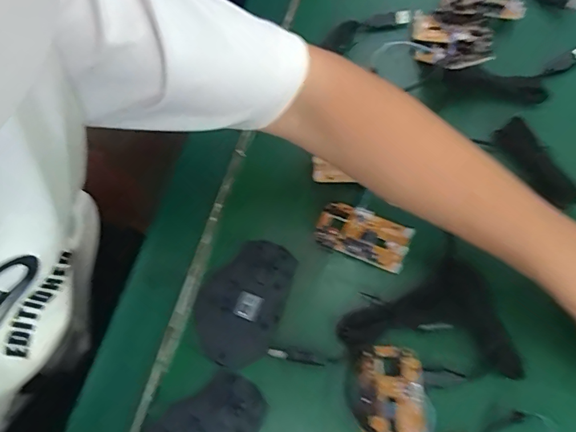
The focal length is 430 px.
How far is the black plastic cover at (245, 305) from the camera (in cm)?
37.9
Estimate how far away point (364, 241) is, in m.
0.388
